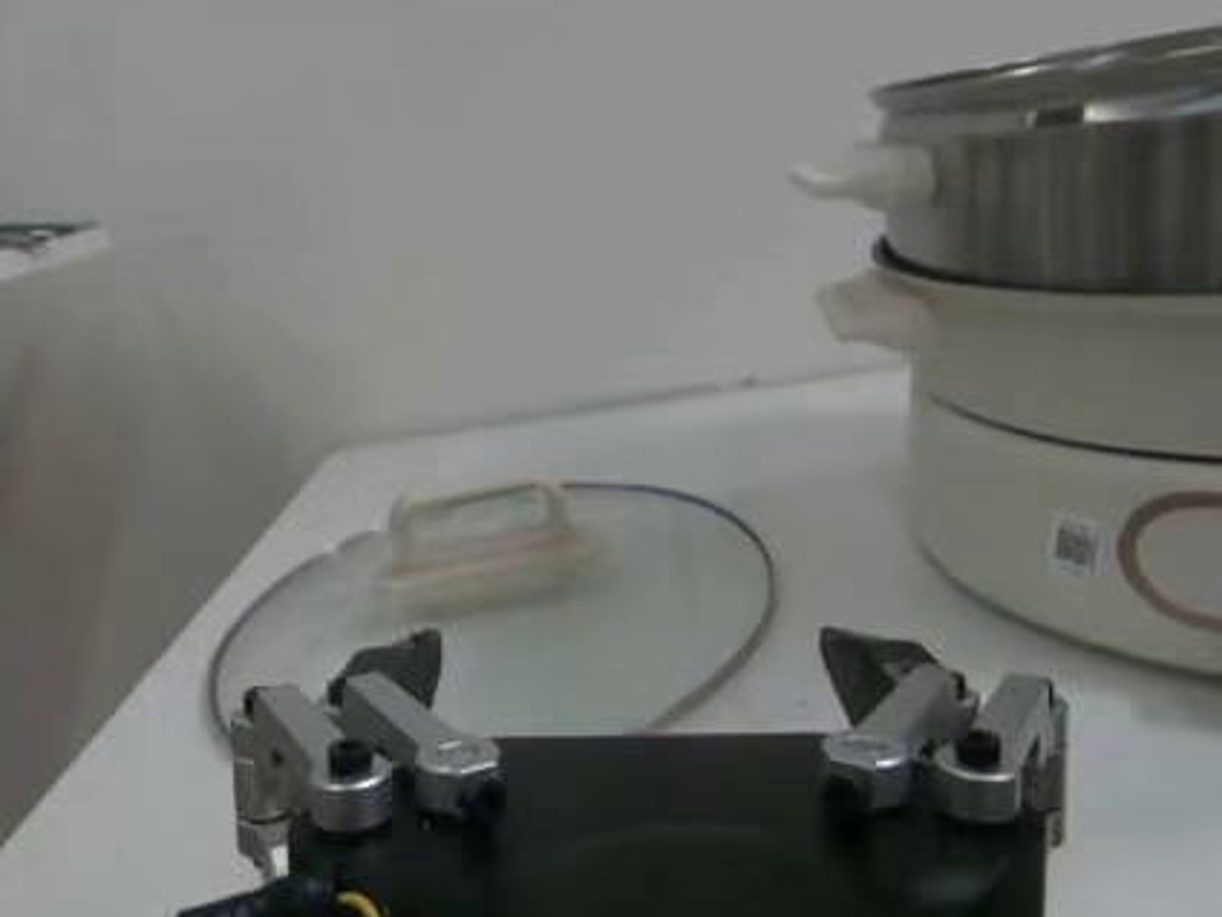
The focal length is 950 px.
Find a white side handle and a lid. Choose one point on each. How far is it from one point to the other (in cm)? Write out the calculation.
White side handle: pixel (880, 177), depth ≈ 37.0 cm
Lid: pixel (592, 586), depth ≈ 49.4 cm
Gap across the image ≈ 21.3 cm
Depth gap = 49.4 - 37.0 = 12.4 cm
Total distance = √(gap across the image² + depth gap²) = √(21.3² + 12.4²) = 24.6 cm
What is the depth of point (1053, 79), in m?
0.304
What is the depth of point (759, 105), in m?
0.703
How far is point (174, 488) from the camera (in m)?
0.827
